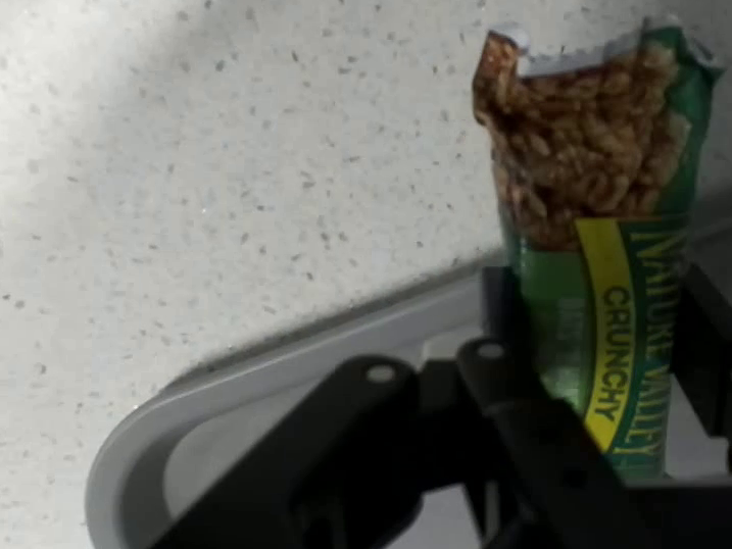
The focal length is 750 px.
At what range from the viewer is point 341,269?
0.765ft

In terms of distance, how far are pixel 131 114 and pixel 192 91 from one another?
1.9 centimetres

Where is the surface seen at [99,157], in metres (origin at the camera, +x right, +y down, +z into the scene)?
(-0.076, -0.034, 0.223)

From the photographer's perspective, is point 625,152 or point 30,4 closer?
point 625,152

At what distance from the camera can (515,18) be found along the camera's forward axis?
195 mm

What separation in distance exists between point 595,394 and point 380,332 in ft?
0.27

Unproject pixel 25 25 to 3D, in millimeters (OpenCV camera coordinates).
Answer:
(-90, -67, 208)

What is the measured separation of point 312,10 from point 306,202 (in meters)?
0.06

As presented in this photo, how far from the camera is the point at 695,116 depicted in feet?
0.42

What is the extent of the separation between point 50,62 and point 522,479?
18.2cm

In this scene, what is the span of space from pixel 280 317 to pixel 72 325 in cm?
6.5

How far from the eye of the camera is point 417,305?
21.7cm

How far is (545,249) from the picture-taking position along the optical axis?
0.463 ft

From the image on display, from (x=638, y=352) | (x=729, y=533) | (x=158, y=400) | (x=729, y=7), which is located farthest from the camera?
(x=158, y=400)

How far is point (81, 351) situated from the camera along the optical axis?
0.25 meters

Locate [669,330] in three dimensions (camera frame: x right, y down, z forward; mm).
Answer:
(61, 11, 145)

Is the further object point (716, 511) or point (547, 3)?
point (547, 3)

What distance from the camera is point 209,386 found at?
234 millimetres

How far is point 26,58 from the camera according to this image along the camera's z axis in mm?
212

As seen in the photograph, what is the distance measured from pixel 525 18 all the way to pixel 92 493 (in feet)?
0.65

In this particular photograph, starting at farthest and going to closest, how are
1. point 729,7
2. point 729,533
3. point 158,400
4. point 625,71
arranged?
1. point 158,400
2. point 729,7
3. point 625,71
4. point 729,533

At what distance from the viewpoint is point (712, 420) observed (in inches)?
5.20

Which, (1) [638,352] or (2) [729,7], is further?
(2) [729,7]
